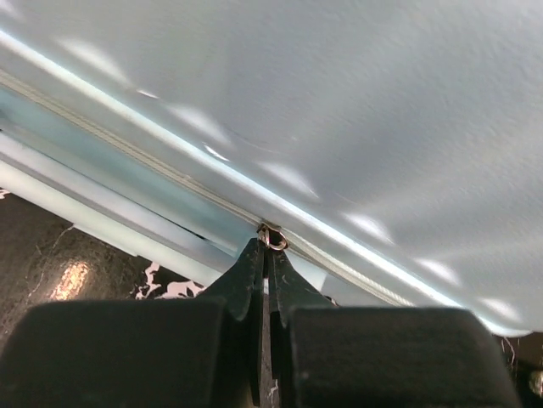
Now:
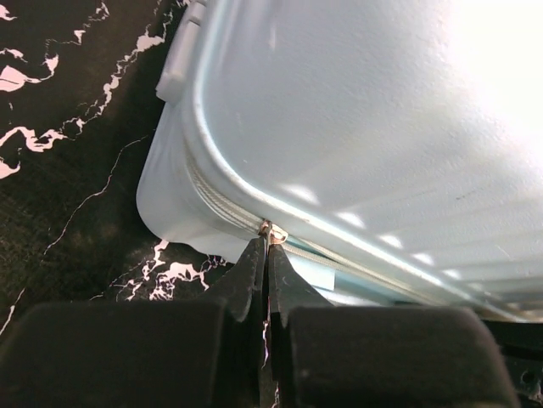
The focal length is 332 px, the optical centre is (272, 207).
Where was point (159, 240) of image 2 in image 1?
[148, 262]
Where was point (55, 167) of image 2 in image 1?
[20, 211]
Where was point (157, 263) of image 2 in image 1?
[151, 287]
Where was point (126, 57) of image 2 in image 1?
hidden
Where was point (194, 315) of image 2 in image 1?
on the gripper
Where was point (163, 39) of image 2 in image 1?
hidden
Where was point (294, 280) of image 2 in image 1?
on the gripper
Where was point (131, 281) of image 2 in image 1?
hidden
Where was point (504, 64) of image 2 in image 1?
out of view
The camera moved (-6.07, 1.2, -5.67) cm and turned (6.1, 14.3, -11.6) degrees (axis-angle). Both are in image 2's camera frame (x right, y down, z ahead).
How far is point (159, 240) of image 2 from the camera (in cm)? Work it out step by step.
In image 1: (148, 262)
Lens distortion: small
With the camera's turn undone = (148, 262) rotated by (-6.1, -14.3, 11.6) degrees = (23, 270)
Shift in x = 23 - 159 = -136 px
Pixels from centre = 23 - 272 = -249 px
Depth = (focal length × move right - pixels from centre × move ahead) / shift = (332 × (-6.07) - (-249) × (-5.67)) / (-136) = (-2015.24 - 1411.83) / (-136) = -3427.07 / (-136) = 25.2 cm
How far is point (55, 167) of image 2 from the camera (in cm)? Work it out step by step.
In image 1: (20, 211)
Lens distortion: small
With the camera's turn undone = (20, 211) rotated by (-6.1, -14.3, 11.6) degrees = (-142, 178)
Shift in x = -142 - 55 = -197 px
Pixels from centre = -142 - 272 = -414 px
Depth = (focal length × move right - pixels from centre × move ahead) / shift = (332 × (-6.07) - (-414) × (-5.67)) / (-197) = (-2015.24 - 2347.38) / (-197) = -4362.62 / (-197) = 22.1 cm
